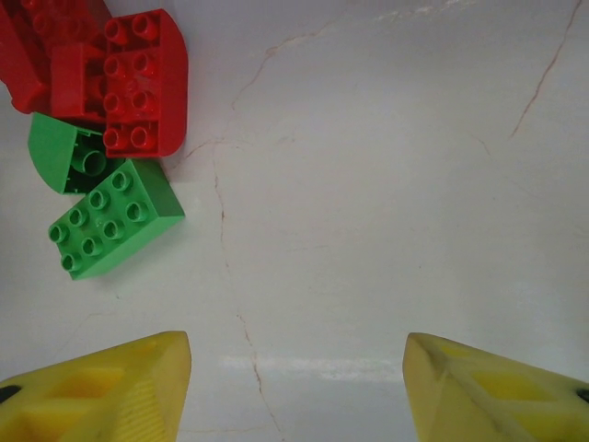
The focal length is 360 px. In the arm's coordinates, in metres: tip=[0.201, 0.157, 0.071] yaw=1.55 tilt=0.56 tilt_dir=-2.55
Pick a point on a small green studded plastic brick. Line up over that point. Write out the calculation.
Small green studded plastic brick: pixel (112, 221)
Going straight down, the gripper lands at: (345, 299)
Error right in the image ≈ -0.102 m
Error up in the image ≈ 0.031 m
Image right, in the arm's axes = (cos(yaw), sin(yaw)) = (cos(1.55), sin(1.55)) = (0.021, 1.000)
Image up, in the arm's axes = (-sin(yaw), cos(yaw)) = (-1.000, 0.021)
Move = error right × image right + error up × image up = -0.102 × (0.021, 1.000) + 0.031 × (-1.000, 0.021) = (-0.033, -0.101) m
Goal = tip + move = (0.201, 0.157) + (-0.033, -0.101) = (0.168, 0.056) m
Distance to move = √((-0.033)² + (-0.101)²) = 0.106 m
Already lined up (within 0.02 m)? 0.106 ≥ 0.02, so no
